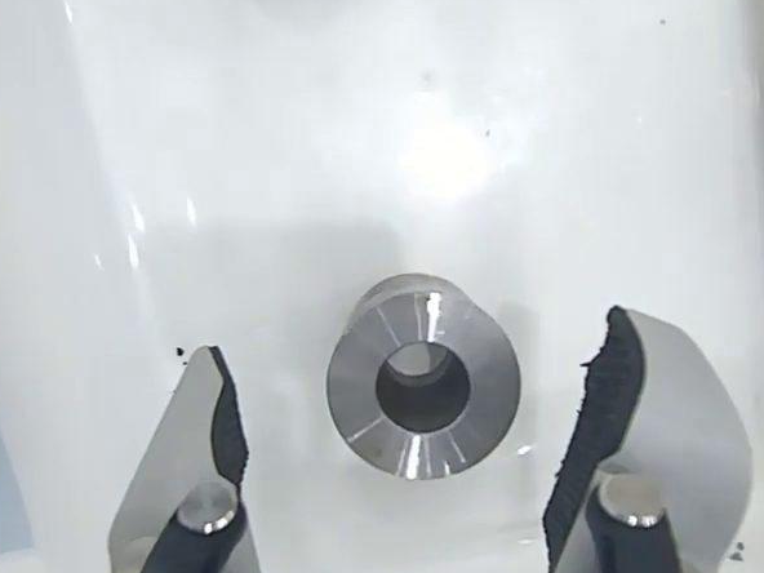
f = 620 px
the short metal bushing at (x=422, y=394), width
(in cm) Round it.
approximately 4 cm
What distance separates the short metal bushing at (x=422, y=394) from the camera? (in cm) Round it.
approximately 12 cm
